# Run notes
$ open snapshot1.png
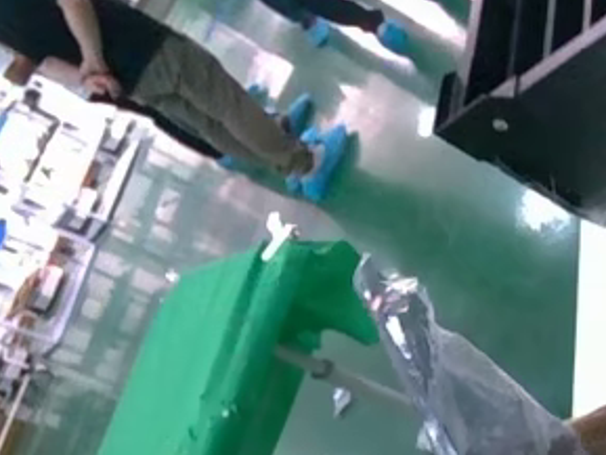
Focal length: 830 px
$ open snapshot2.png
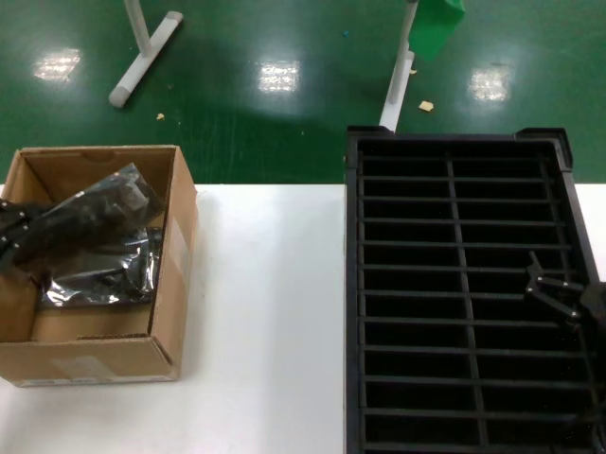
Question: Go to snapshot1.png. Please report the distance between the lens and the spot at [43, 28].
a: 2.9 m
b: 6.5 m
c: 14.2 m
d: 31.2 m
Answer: a: 2.9 m

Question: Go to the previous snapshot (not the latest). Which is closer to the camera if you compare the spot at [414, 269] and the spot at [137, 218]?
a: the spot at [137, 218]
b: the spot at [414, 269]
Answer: b: the spot at [414, 269]

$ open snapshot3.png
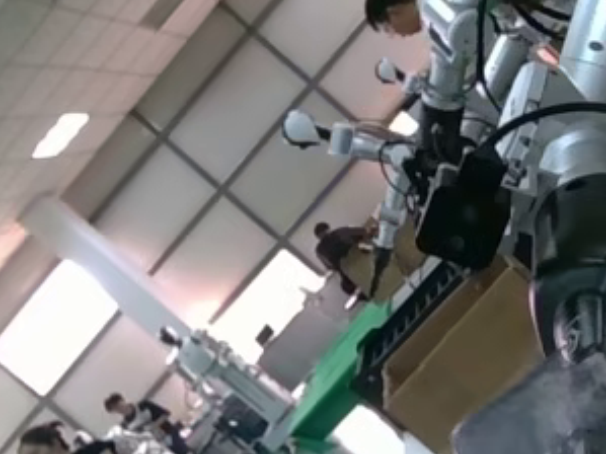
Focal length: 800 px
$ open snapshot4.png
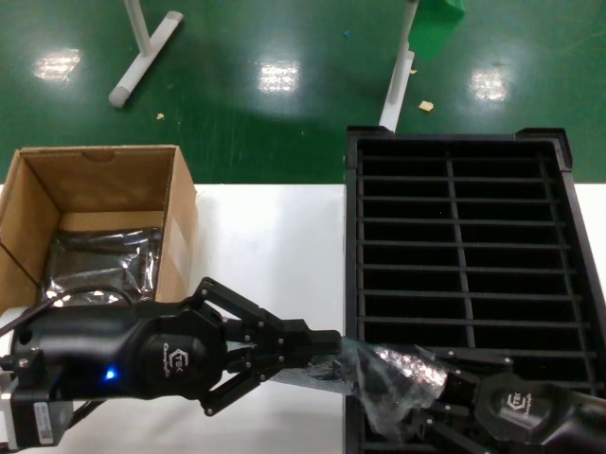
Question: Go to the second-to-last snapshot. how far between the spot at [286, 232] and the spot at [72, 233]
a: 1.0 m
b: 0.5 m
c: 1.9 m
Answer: c: 1.9 m

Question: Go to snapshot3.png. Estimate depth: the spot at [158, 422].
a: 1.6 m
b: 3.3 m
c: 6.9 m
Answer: c: 6.9 m

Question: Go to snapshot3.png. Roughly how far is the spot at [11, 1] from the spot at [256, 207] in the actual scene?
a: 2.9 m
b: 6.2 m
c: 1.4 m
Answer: a: 2.9 m

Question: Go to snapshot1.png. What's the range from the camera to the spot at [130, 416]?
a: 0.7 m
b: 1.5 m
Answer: b: 1.5 m

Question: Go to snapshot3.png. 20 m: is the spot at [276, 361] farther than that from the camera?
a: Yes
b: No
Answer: b: No

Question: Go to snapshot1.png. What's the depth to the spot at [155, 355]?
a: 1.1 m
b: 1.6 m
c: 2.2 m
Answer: b: 1.6 m

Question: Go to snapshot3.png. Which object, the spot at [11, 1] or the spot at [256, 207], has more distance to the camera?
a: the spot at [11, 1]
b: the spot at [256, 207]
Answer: b: the spot at [256, 207]

